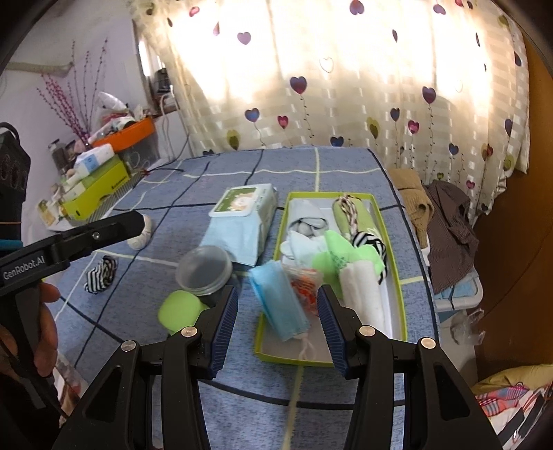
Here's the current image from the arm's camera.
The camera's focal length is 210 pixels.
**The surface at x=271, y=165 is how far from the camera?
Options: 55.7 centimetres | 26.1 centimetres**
55.7 centimetres

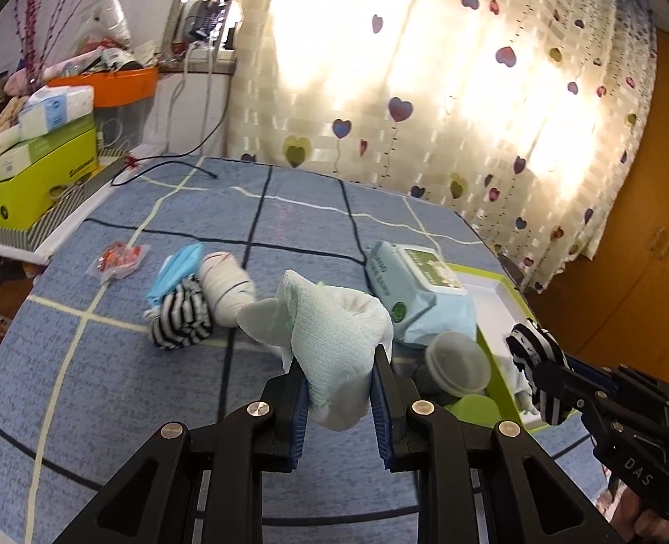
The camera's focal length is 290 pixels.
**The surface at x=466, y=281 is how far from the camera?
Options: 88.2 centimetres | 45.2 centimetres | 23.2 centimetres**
45.2 centimetres

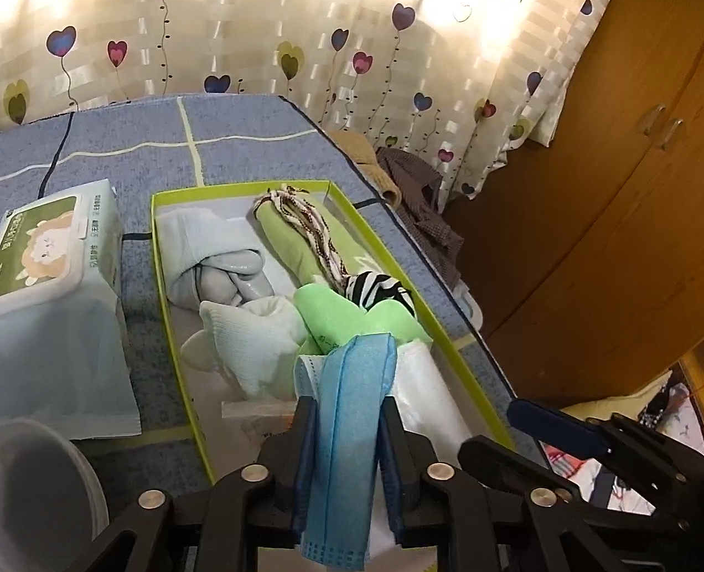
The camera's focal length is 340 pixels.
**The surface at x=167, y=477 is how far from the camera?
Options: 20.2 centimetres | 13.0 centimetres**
13.0 centimetres

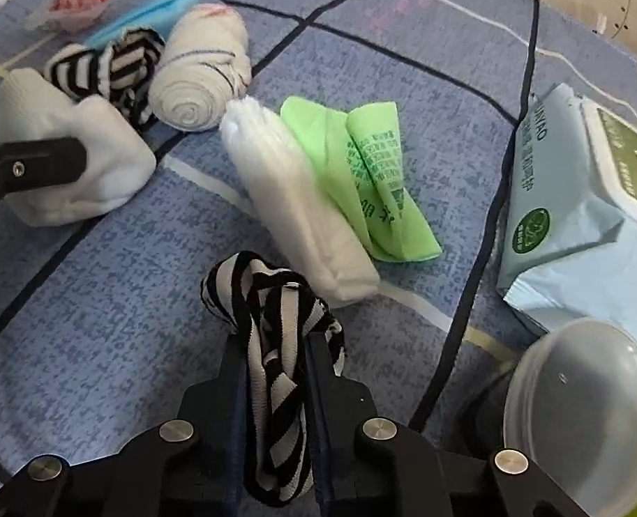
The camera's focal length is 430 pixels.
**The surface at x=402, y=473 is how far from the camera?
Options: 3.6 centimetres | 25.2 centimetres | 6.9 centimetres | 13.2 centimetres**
6.9 centimetres

